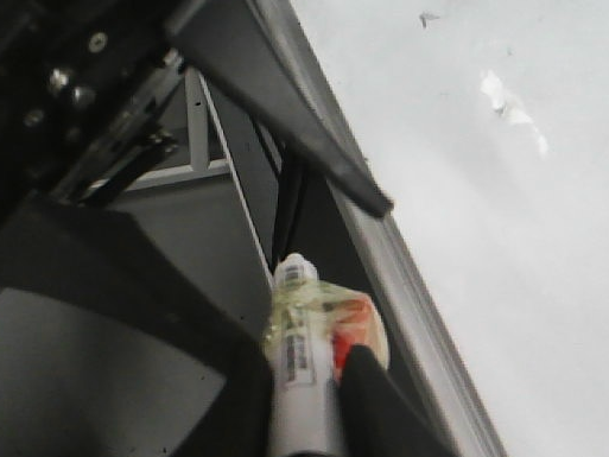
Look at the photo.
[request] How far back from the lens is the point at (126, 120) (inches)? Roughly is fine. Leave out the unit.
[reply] 7
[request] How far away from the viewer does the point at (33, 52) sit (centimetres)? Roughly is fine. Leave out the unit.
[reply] 14
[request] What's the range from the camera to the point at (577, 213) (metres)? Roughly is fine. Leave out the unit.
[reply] 0.23
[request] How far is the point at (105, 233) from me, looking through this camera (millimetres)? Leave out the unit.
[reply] 150
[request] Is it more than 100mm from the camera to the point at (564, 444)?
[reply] Yes
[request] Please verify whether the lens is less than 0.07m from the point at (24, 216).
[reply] No
